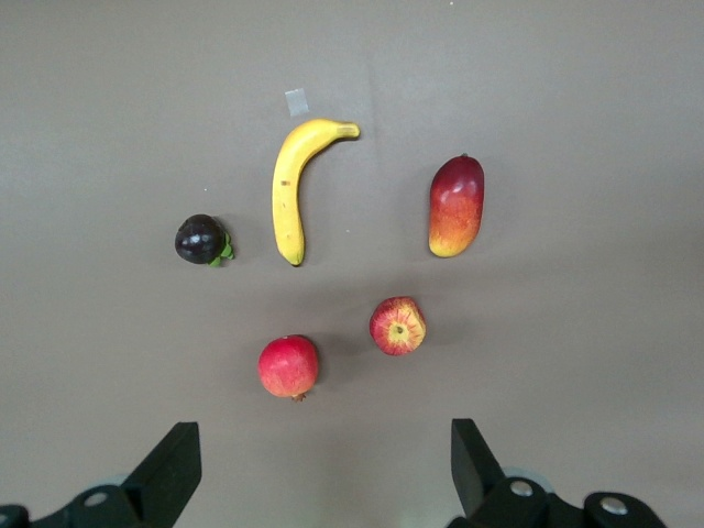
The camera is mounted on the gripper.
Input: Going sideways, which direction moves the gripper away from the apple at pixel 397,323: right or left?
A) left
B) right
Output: A) left
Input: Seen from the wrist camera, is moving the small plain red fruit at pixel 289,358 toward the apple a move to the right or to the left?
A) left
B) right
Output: B) right
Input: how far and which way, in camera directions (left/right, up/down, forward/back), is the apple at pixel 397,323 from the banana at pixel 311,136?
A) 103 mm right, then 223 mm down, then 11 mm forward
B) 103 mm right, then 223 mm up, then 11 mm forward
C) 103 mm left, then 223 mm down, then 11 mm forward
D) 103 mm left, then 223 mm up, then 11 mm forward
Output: A) 103 mm right, then 223 mm down, then 11 mm forward
